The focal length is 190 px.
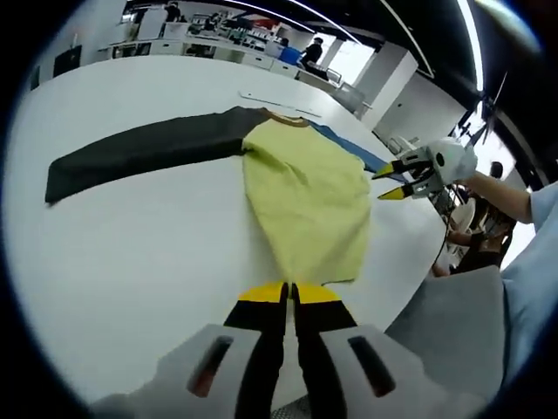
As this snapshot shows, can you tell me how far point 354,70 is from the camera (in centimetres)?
416.6

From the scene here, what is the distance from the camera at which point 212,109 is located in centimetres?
32.1

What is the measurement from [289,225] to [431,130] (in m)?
5.176

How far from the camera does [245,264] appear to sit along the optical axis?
0.164 m

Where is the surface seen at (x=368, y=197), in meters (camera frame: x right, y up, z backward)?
(0.158, 0.012, -0.334)

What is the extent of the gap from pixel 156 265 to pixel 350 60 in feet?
21.110

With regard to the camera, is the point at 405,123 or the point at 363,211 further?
the point at 405,123

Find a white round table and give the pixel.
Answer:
(130,254)

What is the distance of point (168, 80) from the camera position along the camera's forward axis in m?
0.349

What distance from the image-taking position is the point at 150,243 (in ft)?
0.428

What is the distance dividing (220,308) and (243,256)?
57mm

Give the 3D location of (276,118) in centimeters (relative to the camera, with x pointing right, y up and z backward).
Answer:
(-2.4, 19.8, -39.3)

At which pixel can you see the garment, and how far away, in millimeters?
(305, 196), 253 millimeters

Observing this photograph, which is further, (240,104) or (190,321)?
(240,104)

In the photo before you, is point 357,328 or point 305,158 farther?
point 305,158

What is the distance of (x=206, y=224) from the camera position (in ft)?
0.561

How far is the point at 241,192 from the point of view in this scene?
0.715ft

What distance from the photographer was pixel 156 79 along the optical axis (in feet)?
1.084

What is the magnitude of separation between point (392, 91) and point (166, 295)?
5.020 meters
